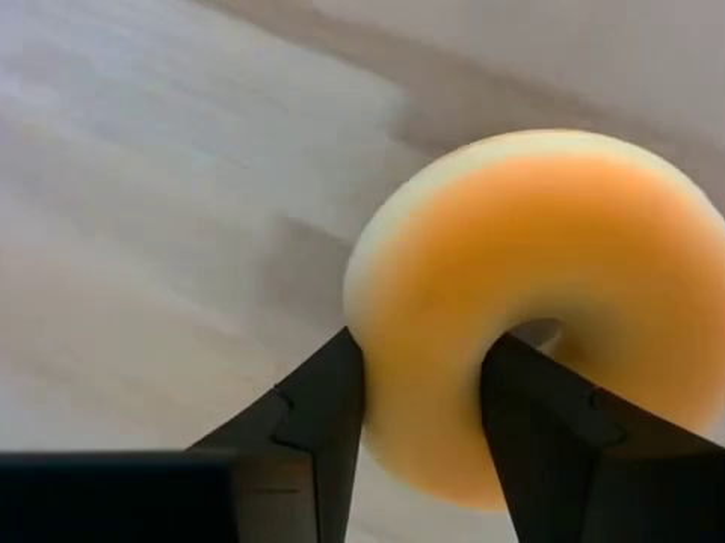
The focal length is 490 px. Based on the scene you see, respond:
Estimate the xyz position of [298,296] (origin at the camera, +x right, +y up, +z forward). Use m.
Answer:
(-0.020, -0.008, 0.152)

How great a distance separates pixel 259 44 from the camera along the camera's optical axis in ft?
0.437

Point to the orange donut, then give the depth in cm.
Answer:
[567,303], 9.1 cm

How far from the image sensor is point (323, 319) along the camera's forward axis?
0.500ft

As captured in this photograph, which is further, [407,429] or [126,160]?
[126,160]

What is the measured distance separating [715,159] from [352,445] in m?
0.109

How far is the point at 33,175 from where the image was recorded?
0.162 meters

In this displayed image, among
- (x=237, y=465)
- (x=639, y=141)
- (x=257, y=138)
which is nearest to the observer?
(x=237, y=465)

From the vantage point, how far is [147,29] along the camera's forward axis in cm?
13.9

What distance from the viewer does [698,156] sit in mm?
116

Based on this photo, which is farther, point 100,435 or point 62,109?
point 100,435

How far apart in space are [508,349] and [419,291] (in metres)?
0.020

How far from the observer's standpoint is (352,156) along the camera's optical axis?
136mm

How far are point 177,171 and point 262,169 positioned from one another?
1.08 inches

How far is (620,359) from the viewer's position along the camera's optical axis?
0.311ft

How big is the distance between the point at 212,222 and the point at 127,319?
4.9 centimetres

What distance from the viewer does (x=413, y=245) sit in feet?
0.287

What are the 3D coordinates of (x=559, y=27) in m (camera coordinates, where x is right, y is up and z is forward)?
(0.047, 0.059, 0.115)
